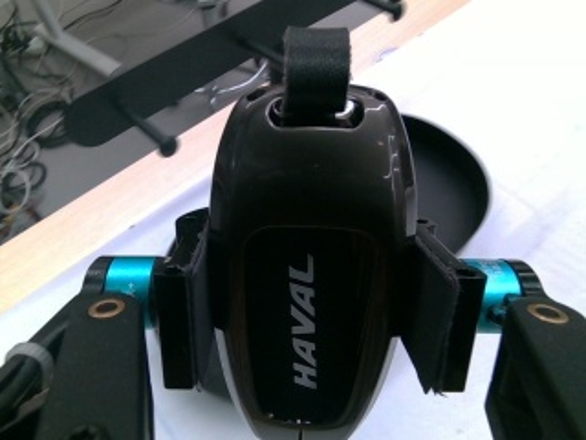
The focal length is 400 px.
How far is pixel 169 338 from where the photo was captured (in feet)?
0.239

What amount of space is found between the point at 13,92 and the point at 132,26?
57.8cm

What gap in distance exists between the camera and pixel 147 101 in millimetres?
171

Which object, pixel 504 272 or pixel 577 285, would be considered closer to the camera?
pixel 504 272

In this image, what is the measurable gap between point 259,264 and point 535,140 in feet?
1.323

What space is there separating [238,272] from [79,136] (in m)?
0.121

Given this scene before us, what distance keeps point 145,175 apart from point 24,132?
120.9 cm

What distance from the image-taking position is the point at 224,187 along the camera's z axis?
77mm

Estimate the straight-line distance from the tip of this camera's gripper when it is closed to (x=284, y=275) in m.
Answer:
0.033

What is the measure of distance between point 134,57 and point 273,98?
1.681 metres

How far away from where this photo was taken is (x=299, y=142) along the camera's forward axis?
0.076 m

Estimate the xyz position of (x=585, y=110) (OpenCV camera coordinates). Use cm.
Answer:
(28.8, -10.8, 41.5)

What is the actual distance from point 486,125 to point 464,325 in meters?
0.385

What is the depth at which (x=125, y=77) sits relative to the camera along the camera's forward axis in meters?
0.159

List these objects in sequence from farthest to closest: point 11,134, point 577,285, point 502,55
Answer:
point 11,134
point 502,55
point 577,285

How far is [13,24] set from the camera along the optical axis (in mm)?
1518

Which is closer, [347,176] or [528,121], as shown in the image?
[347,176]

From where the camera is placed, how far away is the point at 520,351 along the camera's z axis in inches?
2.45

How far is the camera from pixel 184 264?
0.238ft

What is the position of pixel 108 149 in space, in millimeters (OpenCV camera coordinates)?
(-608, -233, 1260)

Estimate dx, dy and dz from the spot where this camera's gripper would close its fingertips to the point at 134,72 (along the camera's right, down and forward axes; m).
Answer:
(-0.068, -0.068, 0.048)

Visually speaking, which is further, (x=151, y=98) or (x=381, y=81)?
(x=381, y=81)

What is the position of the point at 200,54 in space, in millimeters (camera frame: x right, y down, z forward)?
(-42, -75, 177)

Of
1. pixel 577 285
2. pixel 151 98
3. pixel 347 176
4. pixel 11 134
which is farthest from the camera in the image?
pixel 11 134

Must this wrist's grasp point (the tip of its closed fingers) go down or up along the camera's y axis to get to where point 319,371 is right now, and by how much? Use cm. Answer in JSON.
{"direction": "down", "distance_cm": 2.7}

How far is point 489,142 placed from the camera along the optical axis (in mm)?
393

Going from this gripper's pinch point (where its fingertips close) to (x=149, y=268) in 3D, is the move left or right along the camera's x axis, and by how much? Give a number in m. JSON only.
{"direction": "left", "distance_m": 0.031}
